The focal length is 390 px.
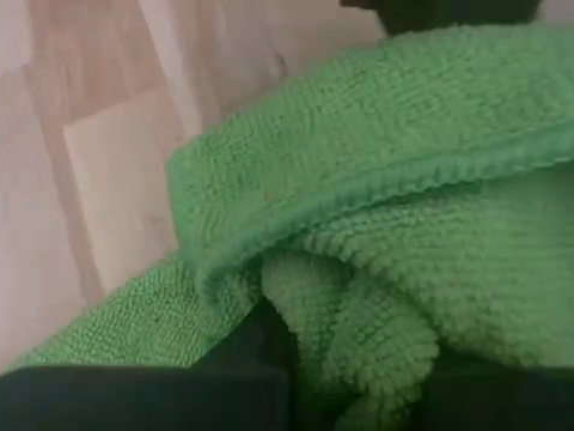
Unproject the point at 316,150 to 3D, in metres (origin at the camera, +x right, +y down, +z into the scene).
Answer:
(0.006, -0.014, 0.085)

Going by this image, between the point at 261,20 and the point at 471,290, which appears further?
the point at 261,20

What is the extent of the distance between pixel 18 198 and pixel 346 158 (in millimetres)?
94

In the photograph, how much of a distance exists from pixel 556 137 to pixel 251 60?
77 mm

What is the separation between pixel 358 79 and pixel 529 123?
0.117 ft

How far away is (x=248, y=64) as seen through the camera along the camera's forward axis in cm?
11.0

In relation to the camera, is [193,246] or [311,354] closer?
[311,354]

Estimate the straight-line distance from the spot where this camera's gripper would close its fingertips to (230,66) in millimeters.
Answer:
66

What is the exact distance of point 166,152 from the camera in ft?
0.351

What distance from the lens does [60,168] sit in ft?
0.358

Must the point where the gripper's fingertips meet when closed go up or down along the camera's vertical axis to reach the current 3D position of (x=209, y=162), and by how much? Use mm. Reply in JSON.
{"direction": "up", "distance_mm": 33}

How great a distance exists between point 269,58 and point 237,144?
0.101ft

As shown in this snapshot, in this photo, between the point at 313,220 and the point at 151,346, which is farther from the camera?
the point at 151,346

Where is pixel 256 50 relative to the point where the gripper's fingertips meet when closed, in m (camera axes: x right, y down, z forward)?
(-0.017, -0.066, 0.001)

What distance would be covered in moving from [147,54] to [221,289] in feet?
0.235

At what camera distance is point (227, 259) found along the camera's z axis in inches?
3.48

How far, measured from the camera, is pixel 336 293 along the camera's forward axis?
0.266ft

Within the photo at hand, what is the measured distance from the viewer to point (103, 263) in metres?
0.104

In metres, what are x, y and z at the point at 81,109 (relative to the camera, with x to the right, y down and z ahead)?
(-0.060, -0.031, 0.111)

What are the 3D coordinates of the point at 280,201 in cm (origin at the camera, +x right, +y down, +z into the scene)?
(-0.1, -0.3, 8.4)

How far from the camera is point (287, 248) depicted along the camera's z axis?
85 millimetres

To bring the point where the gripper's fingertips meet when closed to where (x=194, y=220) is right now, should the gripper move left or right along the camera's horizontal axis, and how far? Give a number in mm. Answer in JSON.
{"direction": "left", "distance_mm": 32}

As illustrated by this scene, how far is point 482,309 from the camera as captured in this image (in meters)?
0.069

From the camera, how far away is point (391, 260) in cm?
7.2

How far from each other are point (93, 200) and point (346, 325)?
0.253 ft
